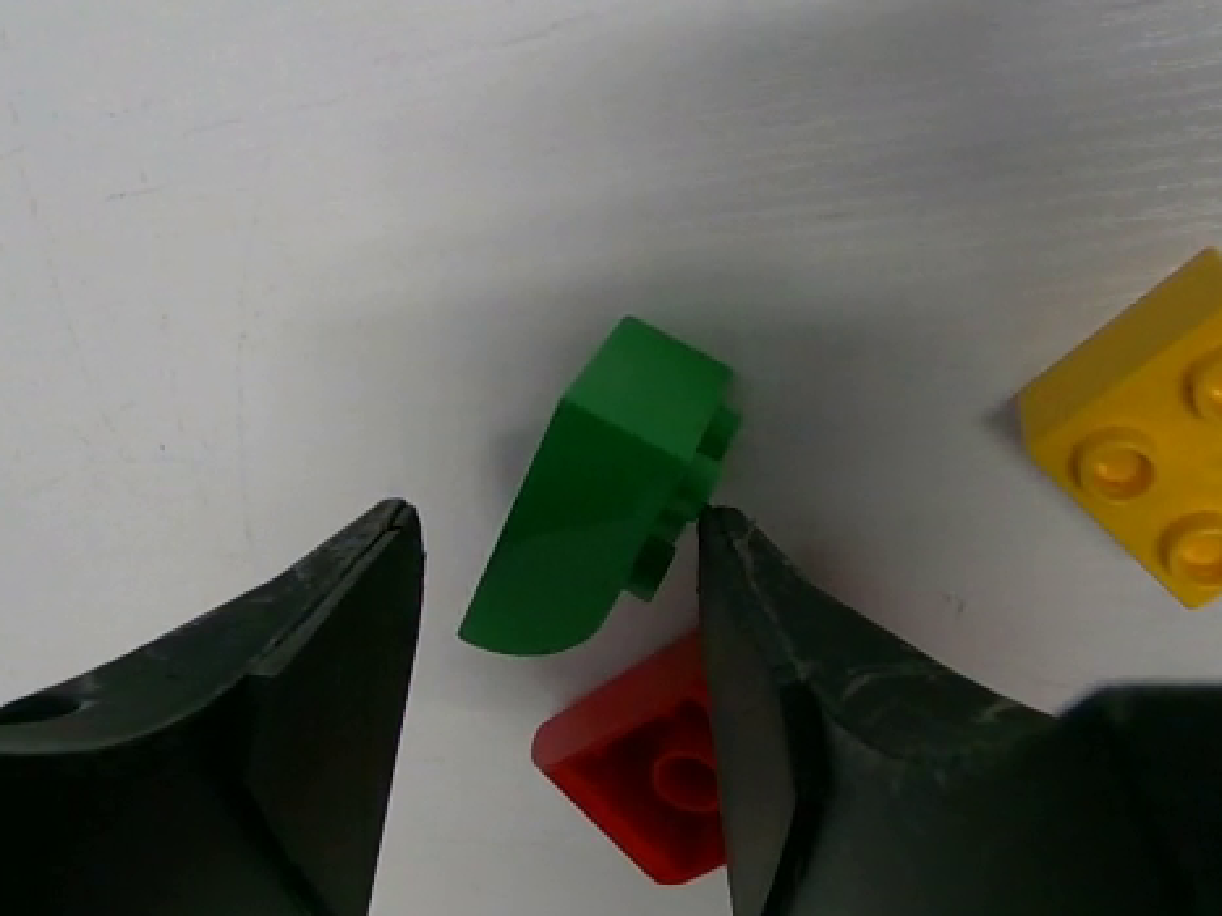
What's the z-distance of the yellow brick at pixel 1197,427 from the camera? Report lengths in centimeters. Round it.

About 12 centimeters

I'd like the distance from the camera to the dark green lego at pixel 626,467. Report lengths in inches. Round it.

About 6 inches

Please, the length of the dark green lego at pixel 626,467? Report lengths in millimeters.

About 52 millimeters

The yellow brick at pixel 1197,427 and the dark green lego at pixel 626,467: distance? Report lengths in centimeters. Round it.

About 7 centimeters

